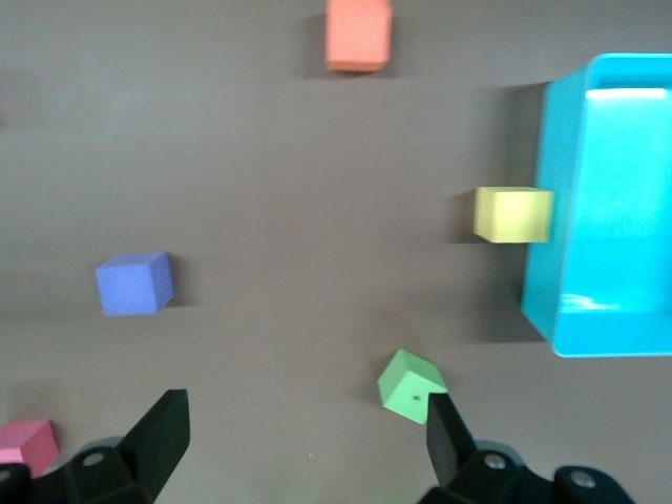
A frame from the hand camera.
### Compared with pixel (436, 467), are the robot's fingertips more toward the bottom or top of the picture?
Top.

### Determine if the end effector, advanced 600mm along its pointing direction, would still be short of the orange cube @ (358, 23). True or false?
False.

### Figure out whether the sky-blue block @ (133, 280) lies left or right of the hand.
Left.

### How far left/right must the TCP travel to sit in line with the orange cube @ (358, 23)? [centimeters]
Right 3.4cm.

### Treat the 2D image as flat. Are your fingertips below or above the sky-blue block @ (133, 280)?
Below.

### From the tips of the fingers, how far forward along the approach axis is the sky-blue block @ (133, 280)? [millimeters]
310mm.

